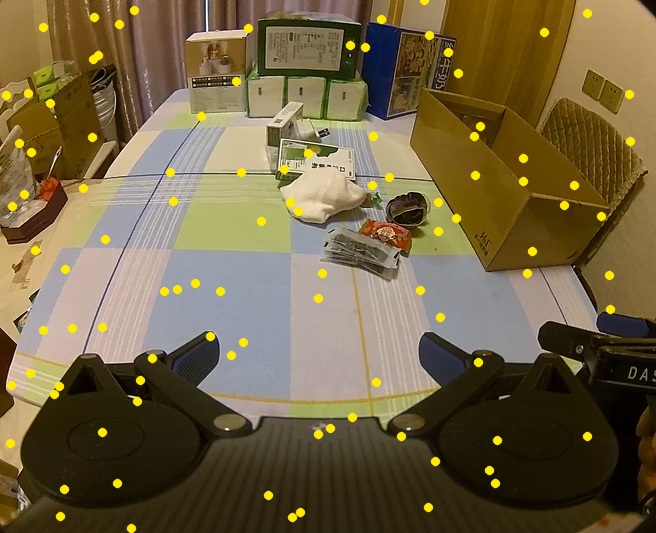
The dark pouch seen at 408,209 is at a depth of 38 centimetres.
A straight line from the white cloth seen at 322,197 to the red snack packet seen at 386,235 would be 9 centimetres long.
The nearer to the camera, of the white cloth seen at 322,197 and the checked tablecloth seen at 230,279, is the checked tablecloth.
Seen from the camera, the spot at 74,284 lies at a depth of 29 centimetres.
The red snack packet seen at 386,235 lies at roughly 37 centimetres from the camera.
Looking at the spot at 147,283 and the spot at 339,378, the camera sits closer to the spot at 339,378.
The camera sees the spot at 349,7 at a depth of 114 centimetres.
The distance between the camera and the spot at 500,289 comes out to 35 centimetres.
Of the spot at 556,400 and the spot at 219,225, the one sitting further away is the spot at 219,225.
